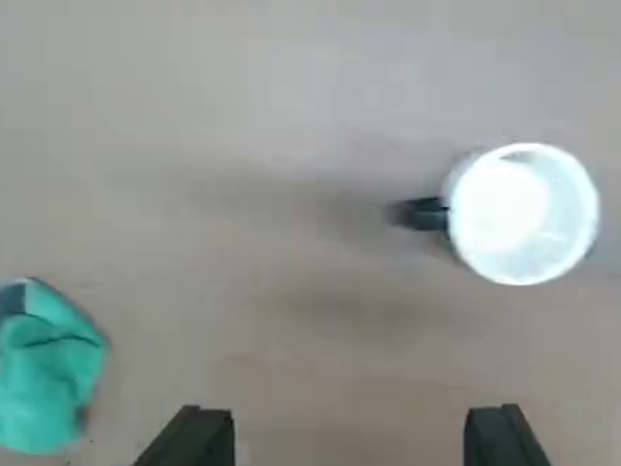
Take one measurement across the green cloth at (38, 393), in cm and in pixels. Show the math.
Real size: about 13.5 cm
Endpoints: (35, 453), (46, 285)
Size in pixels = sqrt((46 - 35)^2 + (453 - 285)^2) = 168 px
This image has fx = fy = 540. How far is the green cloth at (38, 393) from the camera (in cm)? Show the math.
Depth = focal length * real size / size in pixels = 540 * 13.5 / 168 = 43.4 cm
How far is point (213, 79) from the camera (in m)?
0.410
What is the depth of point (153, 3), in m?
0.397
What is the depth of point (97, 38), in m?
0.400
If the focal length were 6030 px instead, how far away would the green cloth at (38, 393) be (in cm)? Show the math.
Depth = focal length * real size / size in pixels = 6030 * 13.5 / 168 = 484.6 cm
